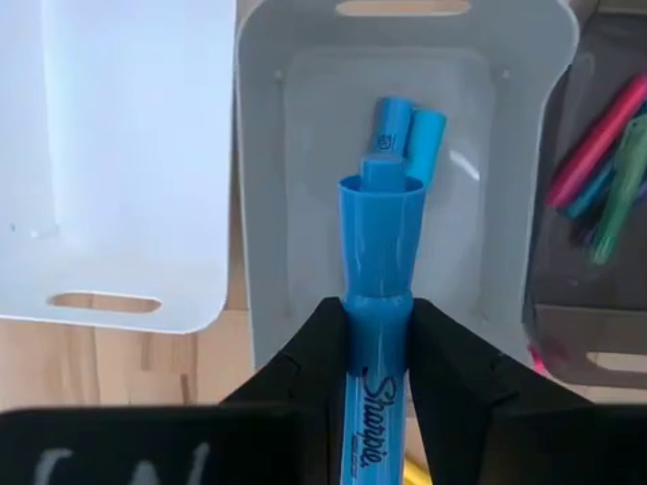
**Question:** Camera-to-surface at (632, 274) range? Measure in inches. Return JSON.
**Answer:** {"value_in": 10.5}

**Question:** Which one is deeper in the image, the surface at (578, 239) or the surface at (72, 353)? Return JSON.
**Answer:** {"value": "surface at (72, 353)"}

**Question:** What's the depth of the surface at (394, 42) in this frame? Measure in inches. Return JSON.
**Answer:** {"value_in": 9.2}

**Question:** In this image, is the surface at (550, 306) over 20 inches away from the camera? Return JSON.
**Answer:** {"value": false}

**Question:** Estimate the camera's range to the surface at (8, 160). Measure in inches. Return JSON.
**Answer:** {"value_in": 9.5}

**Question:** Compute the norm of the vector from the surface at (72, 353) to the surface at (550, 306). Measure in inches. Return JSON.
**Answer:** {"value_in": 12.7}

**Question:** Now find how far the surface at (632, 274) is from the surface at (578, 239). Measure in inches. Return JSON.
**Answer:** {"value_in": 1.8}

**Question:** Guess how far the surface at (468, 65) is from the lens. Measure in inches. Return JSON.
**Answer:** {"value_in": 9.5}

